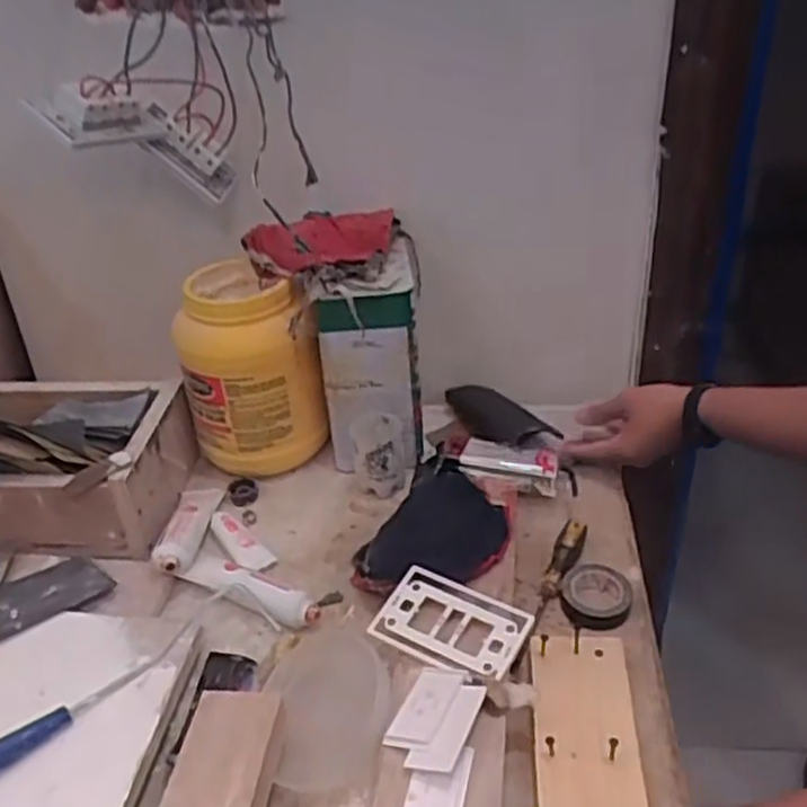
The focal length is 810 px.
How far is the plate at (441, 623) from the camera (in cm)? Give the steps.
Edges: (387, 598), (518, 653)
Physical span ≈ 12.0 cm
Apparent span = √((518 − 387)² + (653 − 598)²) = 142 px
Depth = focal length × physical span ÷ apparent span = 810 × 12.0 ÷ 142 = 68.5 cm
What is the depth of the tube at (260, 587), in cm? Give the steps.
Edges: (194, 561), (313, 615)
Physical span ≈ 12.6 cm
Apparent span = √((313 − 194)² + (615 − 561)²) = 131 px
Depth = focal length × physical span ÷ apparent span = 810 × 12.6 ÷ 131 = 77.9 cm
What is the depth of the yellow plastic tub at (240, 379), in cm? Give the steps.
Edges: (226, 259), (278, 474)
Physical span ≈ 25.4 cm
Apparent span = √((278 − 226)² + (474 − 259)²) = 221 px
Depth = focal length × physical span ÷ apparent span = 810 × 25.4 ÷ 221 = 93.1 cm
